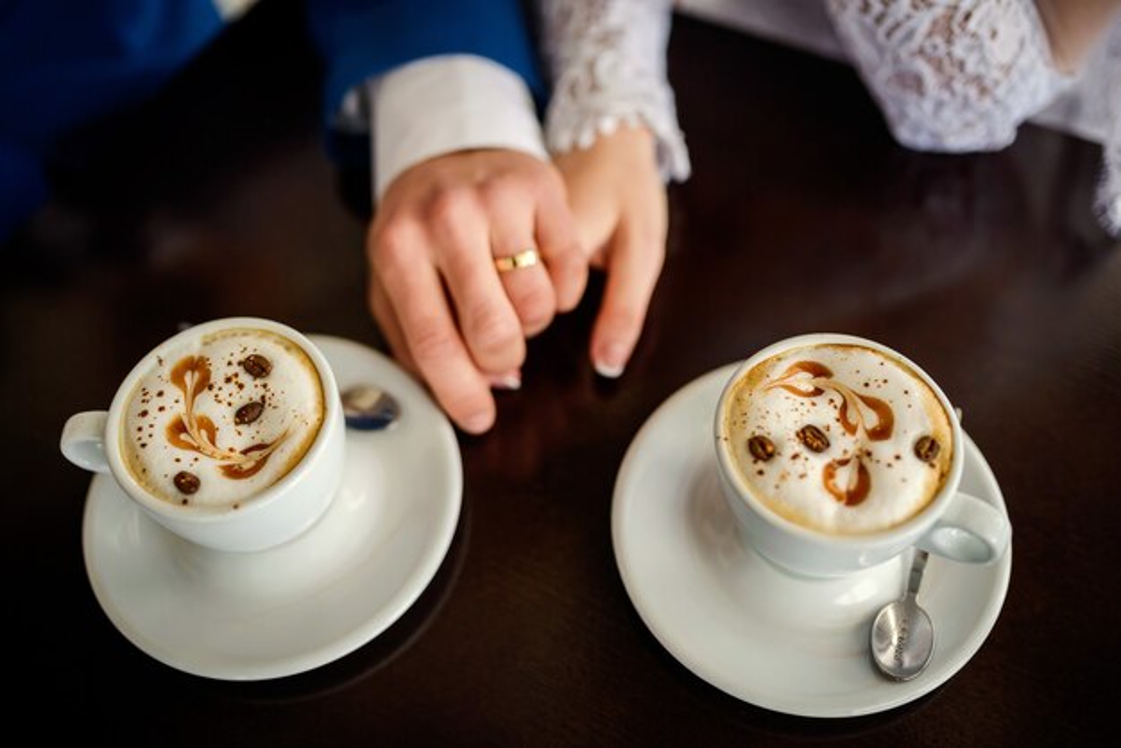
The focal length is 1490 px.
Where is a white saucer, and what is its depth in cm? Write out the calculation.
Pixel: (731, 598)
Edges: (613, 505), (953, 673)
Apparent span = √((953 - 613)² + (673 - 505)²) = 379 px
Physical span ≈ 14.7 cm
Depth = focal length · physical span / apparent span = 1490 · 14.7 / 379 = 57.8 cm
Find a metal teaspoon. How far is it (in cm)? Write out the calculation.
Pixel: (905, 630)
Edges: (896, 679), (919, 550)
Apparent span = √((919 - 896)² + (679 - 550)²) = 131 px
Physical span ≈ 4.9 cm
Depth = focal length · physical span / apparent span = 1490 · 4.9 / 131 = 55.7 cm
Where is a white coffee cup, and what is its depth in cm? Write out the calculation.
Pixel: (862, 548)
Edges: (715, 448), (1005, 544)
Apparent span = √((1005 - 715)² + (544 - 448)²) = 305 px
Physical span ≈ 11.0 cm
Depth = focal length · physical span / apparent span = 1490 · 11.0 / 305 = 53.7 cm
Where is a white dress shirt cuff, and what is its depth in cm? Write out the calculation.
Pixel: (448, 113)
Edges: (371, 126), (532, 99)
Apparent span = √((532 - 371)² + (126 - 99)²) = 163 px
Physical span ≈ 8.1 cm
Depth = focal length · physical span / apparent span = 1490 · 8.1 / 163 = 74.0 cm
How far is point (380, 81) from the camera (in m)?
0.770
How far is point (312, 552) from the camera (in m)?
0.606
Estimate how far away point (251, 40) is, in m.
0.816
